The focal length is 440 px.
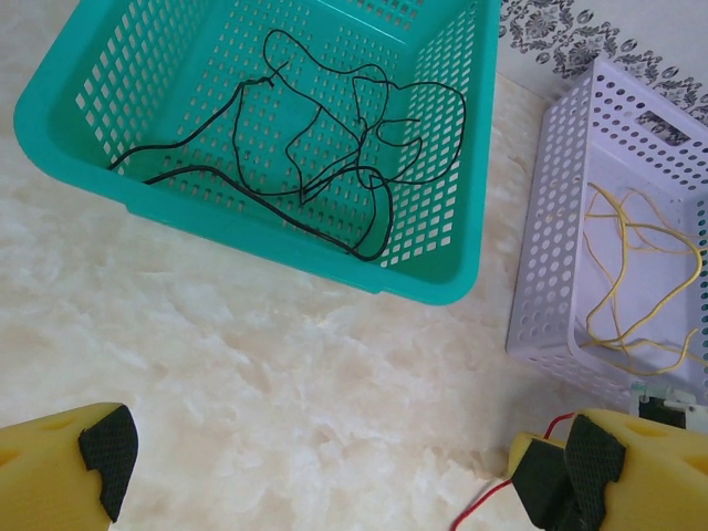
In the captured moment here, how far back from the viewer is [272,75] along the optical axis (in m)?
0.383

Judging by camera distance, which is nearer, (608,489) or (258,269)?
(608,489)

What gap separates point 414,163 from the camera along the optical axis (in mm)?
359

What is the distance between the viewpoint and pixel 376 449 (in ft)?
1.063

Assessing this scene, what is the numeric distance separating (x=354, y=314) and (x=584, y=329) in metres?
0.247

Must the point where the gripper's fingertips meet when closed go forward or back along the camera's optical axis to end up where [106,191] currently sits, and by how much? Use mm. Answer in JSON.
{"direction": "forward", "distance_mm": 115}

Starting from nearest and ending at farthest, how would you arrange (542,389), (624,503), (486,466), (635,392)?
(624,503) → (635,392) → (486,466) → (542,389)

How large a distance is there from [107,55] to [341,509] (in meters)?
0.323

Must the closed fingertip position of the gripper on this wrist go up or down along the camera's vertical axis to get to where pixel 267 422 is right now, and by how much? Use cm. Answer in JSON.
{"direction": "down", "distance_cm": 7.2}

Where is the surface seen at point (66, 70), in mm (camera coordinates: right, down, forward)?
(-142, -101, 218)

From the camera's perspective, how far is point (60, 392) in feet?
0.865

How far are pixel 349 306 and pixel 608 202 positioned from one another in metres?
0.359

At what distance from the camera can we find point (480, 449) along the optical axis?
1.162 ft

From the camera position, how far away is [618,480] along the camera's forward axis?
77 mm

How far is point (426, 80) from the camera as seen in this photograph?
16.17 inches

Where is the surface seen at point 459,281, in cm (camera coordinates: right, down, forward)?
(7.0, 0.8, 26.8)

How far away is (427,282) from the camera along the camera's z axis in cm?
25.9

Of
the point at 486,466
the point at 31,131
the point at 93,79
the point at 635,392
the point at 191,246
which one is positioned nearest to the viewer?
the point at 31,131

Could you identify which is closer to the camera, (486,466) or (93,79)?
(93,79)

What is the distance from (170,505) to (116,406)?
0.727 ft

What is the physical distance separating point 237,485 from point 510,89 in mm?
497

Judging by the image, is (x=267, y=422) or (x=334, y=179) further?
(x=334, y=179)

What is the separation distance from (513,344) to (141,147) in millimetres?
338

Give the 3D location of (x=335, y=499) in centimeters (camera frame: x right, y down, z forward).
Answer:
(-0.8, 16.1, 30.2)

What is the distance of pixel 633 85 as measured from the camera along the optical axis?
18.08 inches

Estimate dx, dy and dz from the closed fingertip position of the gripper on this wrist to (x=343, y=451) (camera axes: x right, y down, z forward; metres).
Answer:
(-0.003, 0.098, 0.221)

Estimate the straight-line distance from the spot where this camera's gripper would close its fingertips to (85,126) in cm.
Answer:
23.1
